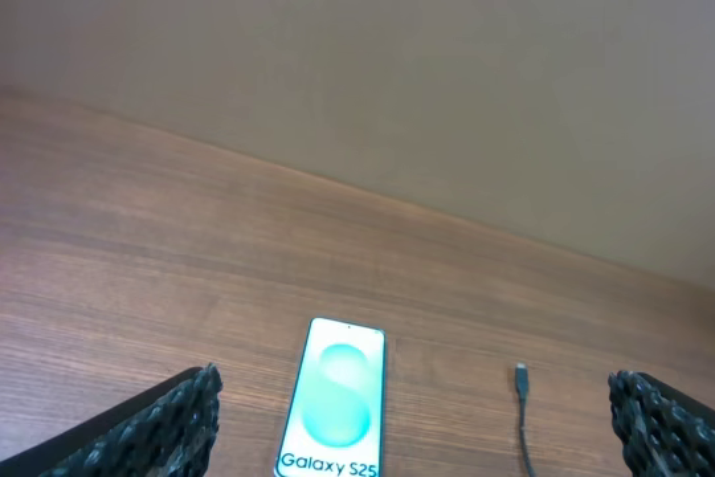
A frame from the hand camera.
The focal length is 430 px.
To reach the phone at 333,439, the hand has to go left.
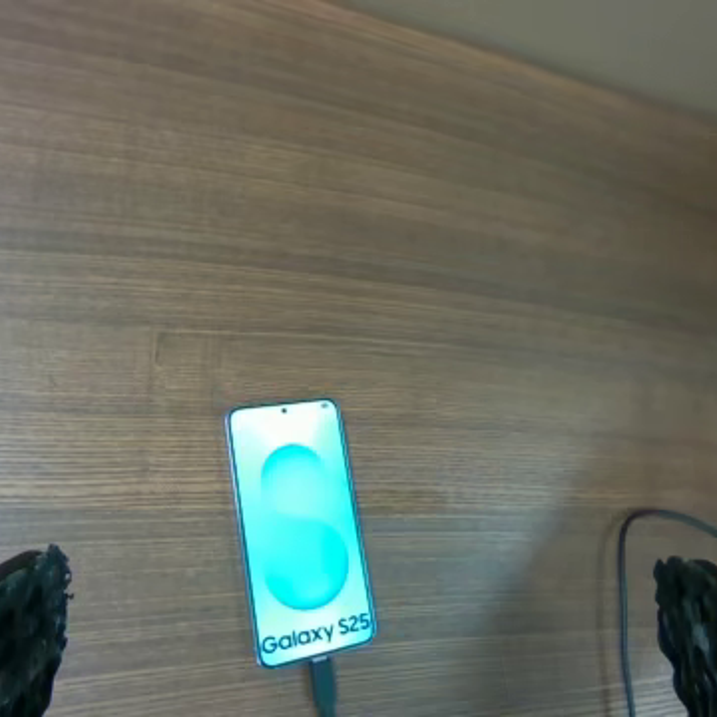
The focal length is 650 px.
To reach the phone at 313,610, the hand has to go left.
